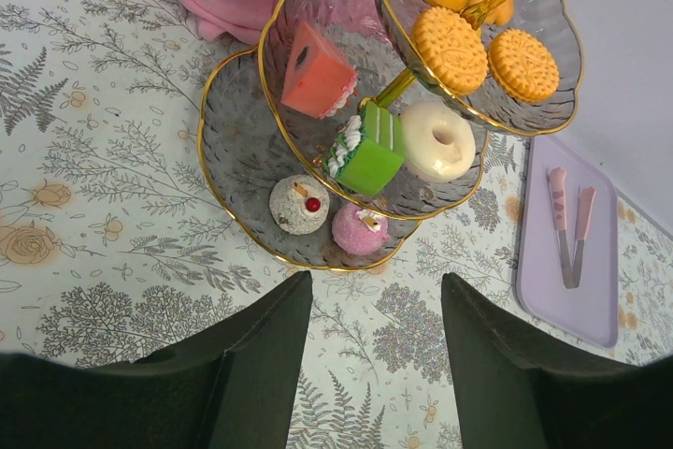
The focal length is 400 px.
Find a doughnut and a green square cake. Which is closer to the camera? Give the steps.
Doughnut: pixel (437, 133), depth ≈ 31.4 cm
Green square cake: pixel (363, 163), depth ≈ 26.3 cm
Comparison: 26.3 < 31.4
Closer: green square cake
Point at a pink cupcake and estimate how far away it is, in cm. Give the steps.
Position in the image: (360, 236)
Opposite edges: (334, 220), (383, 242)
Size in pixels = sqrt((383 - 334)^2 + (242 - 220)^2) = 54 px
True size ≈ 5.2 cm
Depth = focal length * true size / size in pixels = 400 * 5.2 / 54 = 38.5 cm
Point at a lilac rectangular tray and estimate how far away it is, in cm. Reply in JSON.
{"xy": [580, 309], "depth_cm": 58.7}
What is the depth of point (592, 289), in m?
0.614
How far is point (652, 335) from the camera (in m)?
0.680
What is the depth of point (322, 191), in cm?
37.4
